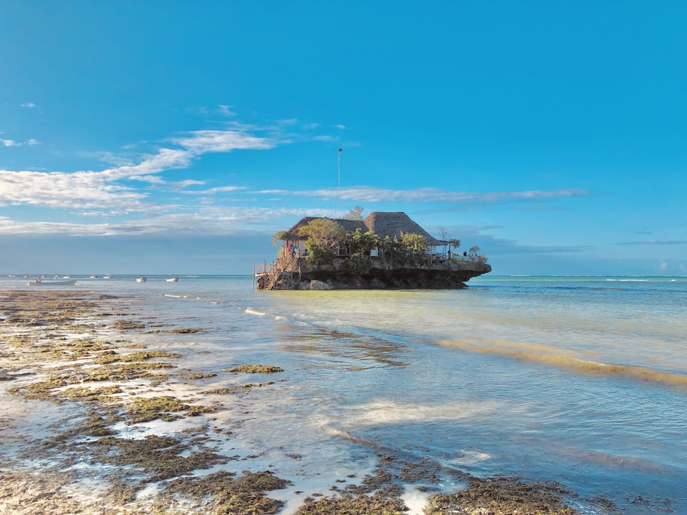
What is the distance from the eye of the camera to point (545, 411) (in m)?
6.07

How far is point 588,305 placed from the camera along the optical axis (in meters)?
30.0

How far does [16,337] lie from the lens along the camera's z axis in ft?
41.2

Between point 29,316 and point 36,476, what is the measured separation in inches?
708

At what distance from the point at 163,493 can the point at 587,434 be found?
4158 millimetres

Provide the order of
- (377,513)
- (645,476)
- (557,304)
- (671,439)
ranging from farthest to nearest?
1. (557,304)
2. (671,439)
3. (645,476)
4. (377,513)

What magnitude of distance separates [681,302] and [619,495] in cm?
3731

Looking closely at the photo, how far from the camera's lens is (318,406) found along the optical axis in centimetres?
617

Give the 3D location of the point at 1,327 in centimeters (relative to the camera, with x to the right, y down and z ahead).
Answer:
(-1015, 209, 1480)

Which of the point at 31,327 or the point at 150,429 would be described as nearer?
the point at 150,429

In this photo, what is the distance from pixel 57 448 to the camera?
4.46 metres

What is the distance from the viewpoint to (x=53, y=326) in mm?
15445

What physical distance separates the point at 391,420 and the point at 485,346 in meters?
6.95

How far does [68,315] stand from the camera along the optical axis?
19.6 metres

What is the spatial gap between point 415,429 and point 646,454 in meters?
2.13

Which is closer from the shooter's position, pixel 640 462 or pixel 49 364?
pixel 640 462

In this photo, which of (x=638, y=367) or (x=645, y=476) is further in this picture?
(x=638, y=367)

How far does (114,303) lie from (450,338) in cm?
2250

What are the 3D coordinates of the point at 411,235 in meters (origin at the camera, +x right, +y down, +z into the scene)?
(7.83, -2.56, 57.03)

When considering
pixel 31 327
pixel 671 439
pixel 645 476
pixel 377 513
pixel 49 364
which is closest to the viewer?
pixel 377 513

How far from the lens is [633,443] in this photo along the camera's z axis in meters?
4.91

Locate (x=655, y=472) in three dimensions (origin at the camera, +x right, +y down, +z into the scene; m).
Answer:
(2.60, 1.79, 4.16)

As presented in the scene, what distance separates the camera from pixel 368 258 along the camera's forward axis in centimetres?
5434
